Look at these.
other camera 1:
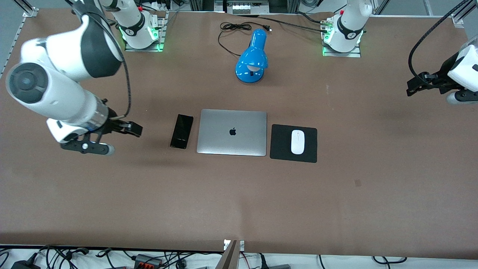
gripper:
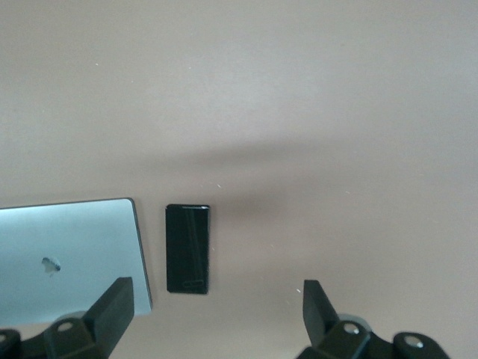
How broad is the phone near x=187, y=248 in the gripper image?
2.9 inches.
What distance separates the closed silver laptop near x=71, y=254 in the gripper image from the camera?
19.4 inches.
